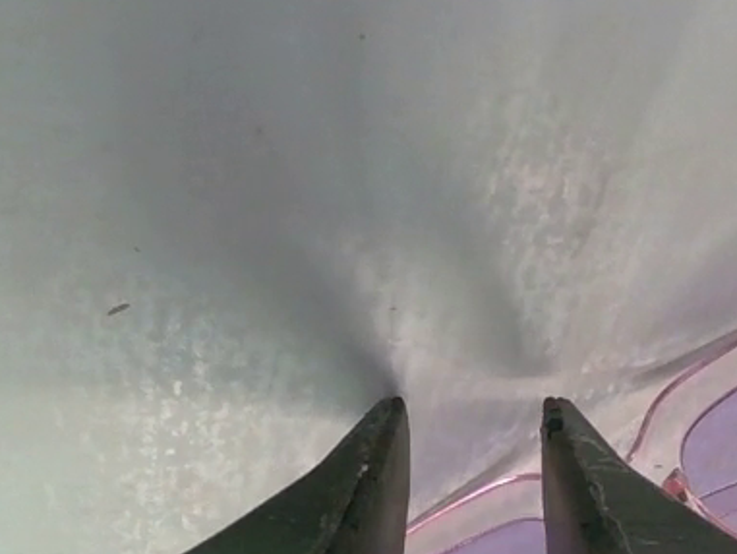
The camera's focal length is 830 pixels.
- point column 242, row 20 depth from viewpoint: 10 centimetres.
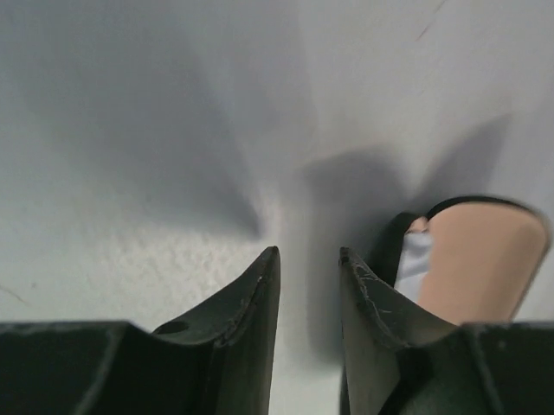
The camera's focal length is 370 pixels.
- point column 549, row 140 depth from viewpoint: 19 centimetres.
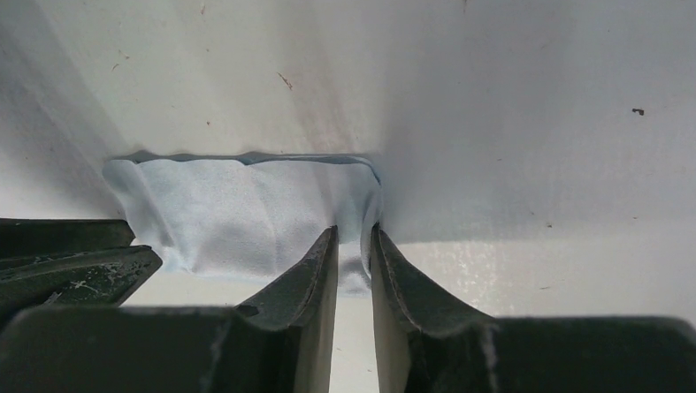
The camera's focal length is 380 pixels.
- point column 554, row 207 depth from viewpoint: 12 centimetres.
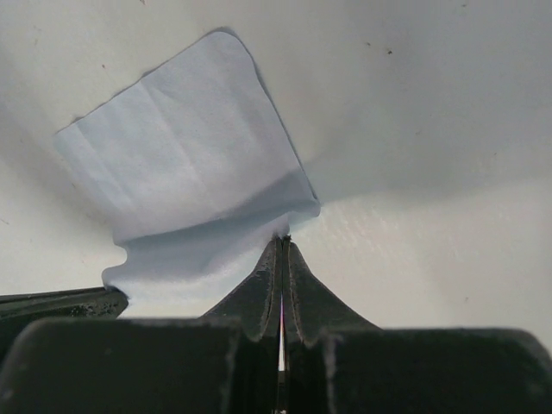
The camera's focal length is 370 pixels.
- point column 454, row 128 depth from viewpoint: 12 centimetres.
